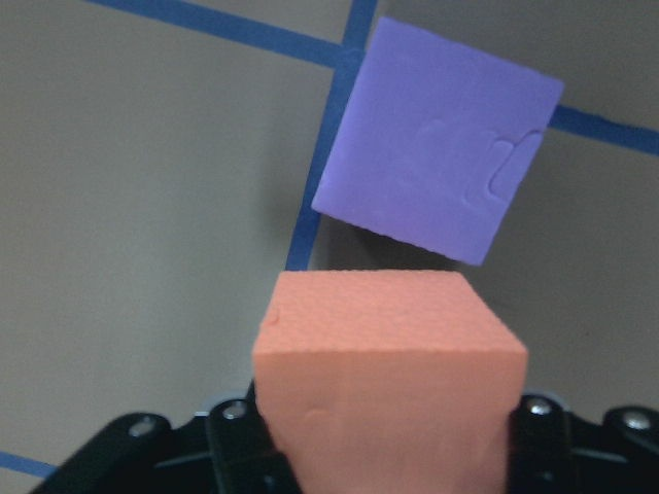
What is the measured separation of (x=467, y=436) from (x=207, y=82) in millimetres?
174

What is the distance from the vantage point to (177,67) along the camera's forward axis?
203mm

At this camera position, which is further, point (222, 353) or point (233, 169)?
point (222, 353)

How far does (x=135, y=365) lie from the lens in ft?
0.782

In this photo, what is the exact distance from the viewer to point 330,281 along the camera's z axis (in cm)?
14.4

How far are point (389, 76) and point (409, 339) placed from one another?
0.081 metres

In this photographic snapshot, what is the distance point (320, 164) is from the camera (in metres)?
0.210

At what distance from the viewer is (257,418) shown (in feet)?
0.347

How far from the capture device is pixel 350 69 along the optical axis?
0.200 m

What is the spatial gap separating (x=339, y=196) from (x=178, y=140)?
9.5cm

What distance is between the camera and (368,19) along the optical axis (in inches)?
7.68

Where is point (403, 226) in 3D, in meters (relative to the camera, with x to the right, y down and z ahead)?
(0.021, -0.006, 0.155)

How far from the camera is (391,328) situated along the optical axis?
0.369 feet

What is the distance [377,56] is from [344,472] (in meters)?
0.114

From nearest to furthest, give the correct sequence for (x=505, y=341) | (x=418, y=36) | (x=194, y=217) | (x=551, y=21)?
1. (x=505, y=341)
2. (x=418, y=36)
3. (x=551, y=21)
4. (x=194, y=217)

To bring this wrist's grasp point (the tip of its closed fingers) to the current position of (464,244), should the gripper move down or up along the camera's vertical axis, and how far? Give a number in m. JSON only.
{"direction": "up", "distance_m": 0.039}

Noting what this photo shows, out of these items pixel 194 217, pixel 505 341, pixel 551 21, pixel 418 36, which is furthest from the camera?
pixel 194 217

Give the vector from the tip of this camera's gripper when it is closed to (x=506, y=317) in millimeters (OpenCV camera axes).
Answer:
(67, -5, 65)

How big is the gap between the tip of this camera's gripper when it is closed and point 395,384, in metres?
0.056

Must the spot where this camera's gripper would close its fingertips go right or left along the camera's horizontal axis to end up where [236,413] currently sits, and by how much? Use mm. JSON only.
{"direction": "left", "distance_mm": 34}

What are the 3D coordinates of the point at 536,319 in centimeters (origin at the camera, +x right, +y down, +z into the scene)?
(9.2, 3.4, 22.4)

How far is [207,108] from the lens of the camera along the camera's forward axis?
207 mm

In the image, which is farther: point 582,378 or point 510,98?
point 582,378

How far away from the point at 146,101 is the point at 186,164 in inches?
1.21

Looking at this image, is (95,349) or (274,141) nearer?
(274,141)

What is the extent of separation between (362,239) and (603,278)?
11.1 cm

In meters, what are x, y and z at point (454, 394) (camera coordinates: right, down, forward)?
(0.026, 0.033, 0.105)
